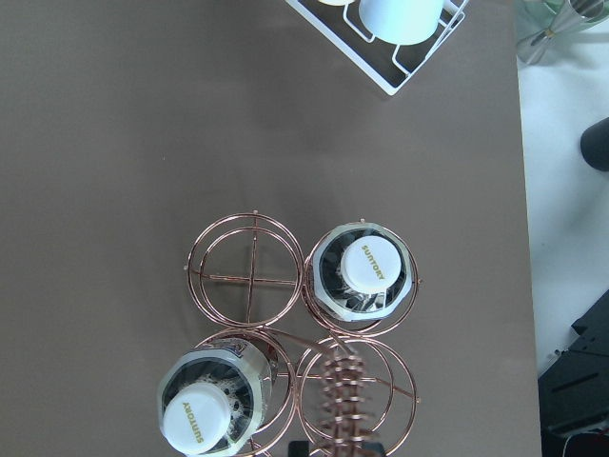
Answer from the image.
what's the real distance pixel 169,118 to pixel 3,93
Approx. 167 mm.
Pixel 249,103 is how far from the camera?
Approx. 476 mm.
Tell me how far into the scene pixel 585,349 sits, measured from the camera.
Approx. 515 mm.
